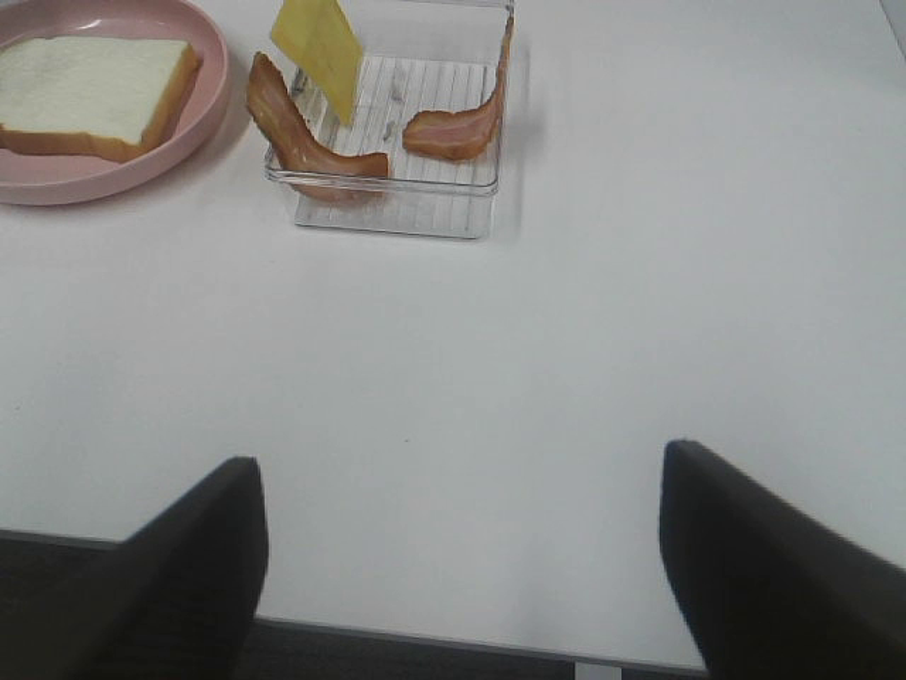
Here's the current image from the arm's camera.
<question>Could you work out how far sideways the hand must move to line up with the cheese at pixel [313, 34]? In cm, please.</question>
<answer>8.0 centimeters to the left.</answer>
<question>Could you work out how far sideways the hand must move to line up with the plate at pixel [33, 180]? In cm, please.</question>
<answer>25.3 centimeters to the left.</answer>
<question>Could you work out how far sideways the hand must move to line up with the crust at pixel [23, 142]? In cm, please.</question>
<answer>26.2 centimeters to the left.</answer>
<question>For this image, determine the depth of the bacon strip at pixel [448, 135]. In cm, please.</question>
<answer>The bacon strip at pixel [448, 135] sits about 45.9 centimeters away.</answer>
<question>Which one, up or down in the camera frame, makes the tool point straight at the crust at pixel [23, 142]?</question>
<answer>Needs to go up.</answer>
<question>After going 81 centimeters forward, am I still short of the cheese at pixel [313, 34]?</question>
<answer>Nope</answer>
